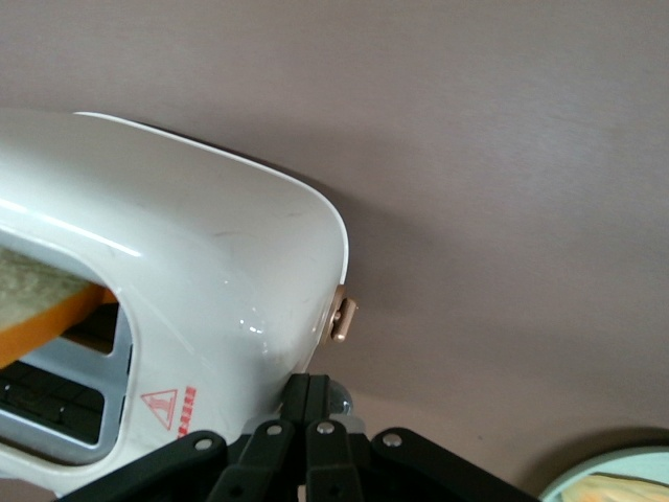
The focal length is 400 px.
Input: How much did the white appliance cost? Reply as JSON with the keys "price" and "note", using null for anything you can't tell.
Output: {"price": null, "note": "The photo doesn't show what it cost, so I can't tell."}
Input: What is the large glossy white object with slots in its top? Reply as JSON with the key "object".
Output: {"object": "toaster"}
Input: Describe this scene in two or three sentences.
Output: A white toaster sits on a plain brownish-grey surface, with an orange-edged, bread-like slice at one of its slots. A black gripper reaches in from the bottom of the view. Part of a pale green dish with something pale yellow on it shows in the lower right corner.
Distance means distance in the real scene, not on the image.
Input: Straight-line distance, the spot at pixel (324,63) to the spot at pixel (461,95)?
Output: 9.0 cm.
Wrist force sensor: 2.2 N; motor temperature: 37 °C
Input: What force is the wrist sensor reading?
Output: 2.2 N
